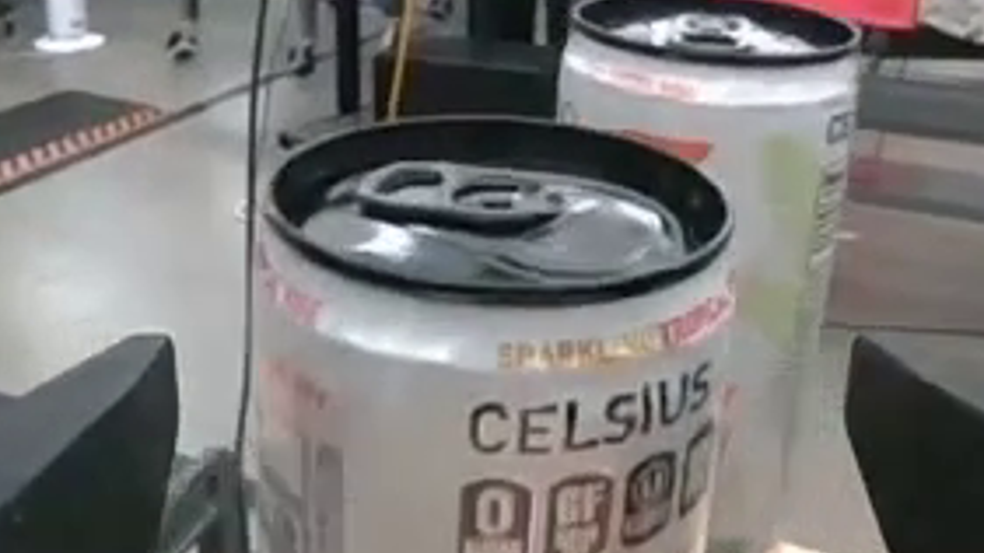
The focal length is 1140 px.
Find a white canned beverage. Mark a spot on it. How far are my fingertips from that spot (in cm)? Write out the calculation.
Where the fingertips would meet: pixel (527, 372), depth ~ 10.9 cm
White canned beverage: pixel (492, 309), depth ~ 11.8 cm
Ahead = object depth - fingertip depth = 11.8 - 10.9 = 0.9 cm
Right of the fingertips ~ -0.3 cm
Down from the fingertips ~ -0.5 cm
Total distance = sqrt(ahead**2 + right**2 + down**2) = sqrt(0.9**2 + (-0.3)**2 + (-0.5)**2) = 1.1 cm
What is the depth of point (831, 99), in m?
0.200
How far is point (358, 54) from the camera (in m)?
3.400
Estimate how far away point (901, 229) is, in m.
2.950
